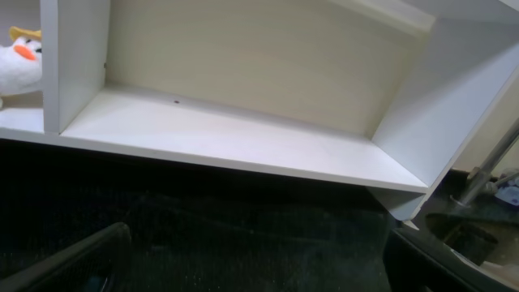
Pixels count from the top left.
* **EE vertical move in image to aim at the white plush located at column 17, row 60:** up
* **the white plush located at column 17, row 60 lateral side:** left
